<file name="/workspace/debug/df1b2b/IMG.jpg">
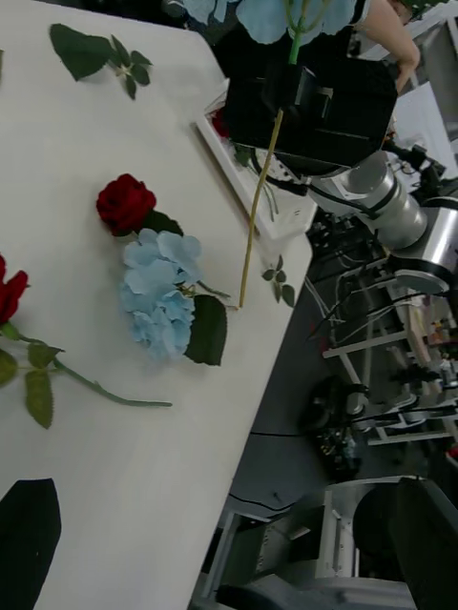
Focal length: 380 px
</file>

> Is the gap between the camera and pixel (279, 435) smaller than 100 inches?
yes
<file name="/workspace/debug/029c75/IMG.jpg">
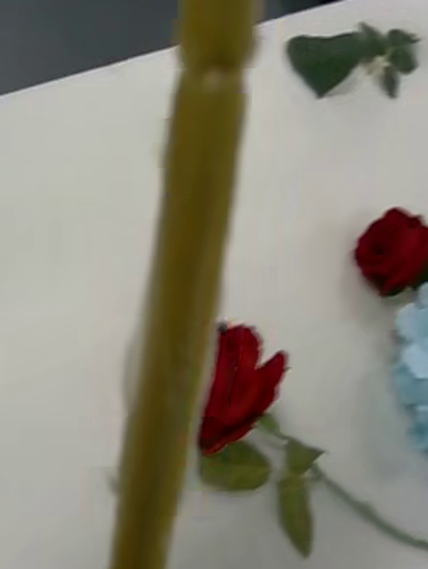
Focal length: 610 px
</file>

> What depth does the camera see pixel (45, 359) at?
16.9 inches
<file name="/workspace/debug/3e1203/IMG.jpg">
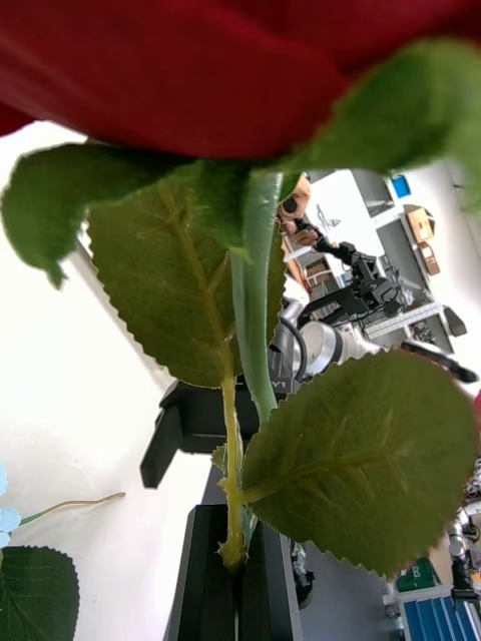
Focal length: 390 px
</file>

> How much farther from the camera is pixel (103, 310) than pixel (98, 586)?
8.4 inches
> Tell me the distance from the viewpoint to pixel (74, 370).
21.1 inches
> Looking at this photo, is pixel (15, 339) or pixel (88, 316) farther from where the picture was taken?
pixel (88, 316)
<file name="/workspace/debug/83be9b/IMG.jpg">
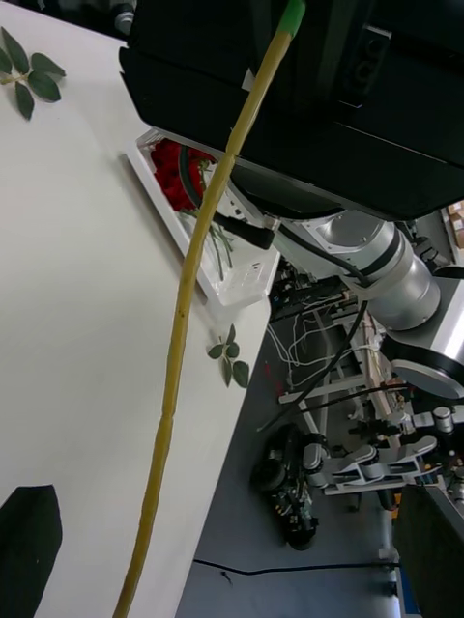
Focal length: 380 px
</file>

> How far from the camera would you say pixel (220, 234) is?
34.8 inches
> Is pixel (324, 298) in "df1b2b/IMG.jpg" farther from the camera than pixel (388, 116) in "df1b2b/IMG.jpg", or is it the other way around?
pixel (324, 298) in "df1b2b/IMG.jpg"
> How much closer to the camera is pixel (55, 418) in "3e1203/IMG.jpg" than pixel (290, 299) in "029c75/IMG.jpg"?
3.4 inches
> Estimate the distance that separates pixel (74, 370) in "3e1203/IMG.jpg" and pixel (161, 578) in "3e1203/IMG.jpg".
12.0 inches
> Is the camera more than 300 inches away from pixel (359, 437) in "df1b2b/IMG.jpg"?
no
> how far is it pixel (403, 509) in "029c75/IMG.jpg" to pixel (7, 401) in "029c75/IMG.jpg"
13.2 inches
